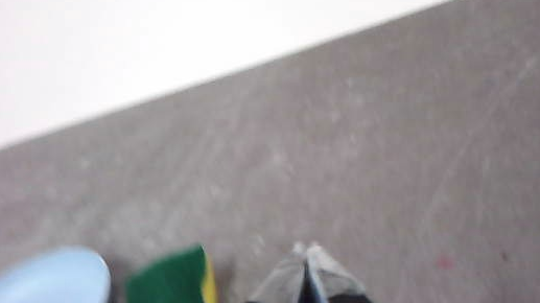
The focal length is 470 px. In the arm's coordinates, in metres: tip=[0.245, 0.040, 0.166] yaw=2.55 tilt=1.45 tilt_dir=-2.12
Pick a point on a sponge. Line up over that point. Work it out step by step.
Sponge: pixel (172, 296)
Where the gripper would land: below the picture
Gap right in the picture ~ -0.137 m
Gap up in the picture ~ 0.145 m
Picture right, in the arm's axes = (cos(yaw), sin(yaw)) = (cos(2.55), sin(2.55)) = (-0.830, 0.558)
Picture up, in the arm's axes = (-sin(yaw), cos(yaw)) = (-0.558, -0.830)
Move = gap right * picture right + gap up * picture up = -0.137 * (-0.830, 0.558) + 0.145 * (-0.558, -0.830) = (0.033, -0.197) m
New position = tip + move = (0.245, 0.040) + (0.033, -0.197) = (0.278, -0.157) m
Distance to move = sqrt(0.033**2 + (-0.197)**2) = 0.200 m
Lined up before moving (within 0.02 m)? 0.200 >= 0.02, so no
